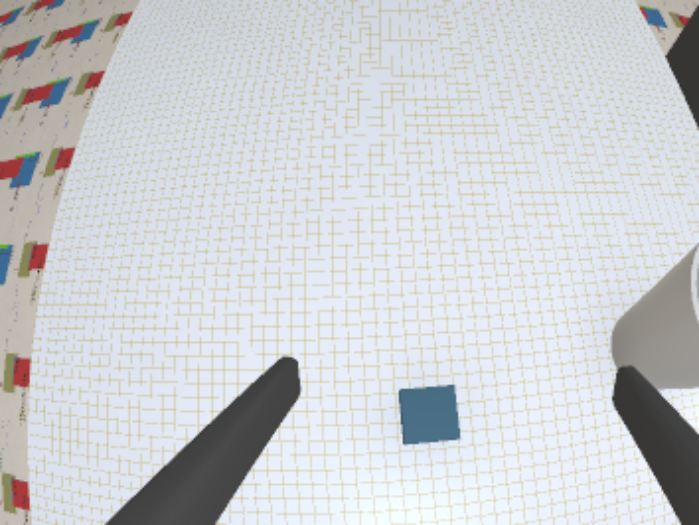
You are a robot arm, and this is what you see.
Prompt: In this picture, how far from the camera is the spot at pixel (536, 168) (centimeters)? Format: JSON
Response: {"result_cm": 29.7}

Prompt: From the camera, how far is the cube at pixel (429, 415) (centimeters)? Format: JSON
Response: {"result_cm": 21.9}

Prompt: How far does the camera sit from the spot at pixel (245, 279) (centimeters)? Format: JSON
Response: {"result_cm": 28.5}

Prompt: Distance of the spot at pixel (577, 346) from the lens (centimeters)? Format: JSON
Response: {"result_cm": 25.1}

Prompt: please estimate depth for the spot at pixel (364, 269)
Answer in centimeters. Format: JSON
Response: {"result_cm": 28.1}

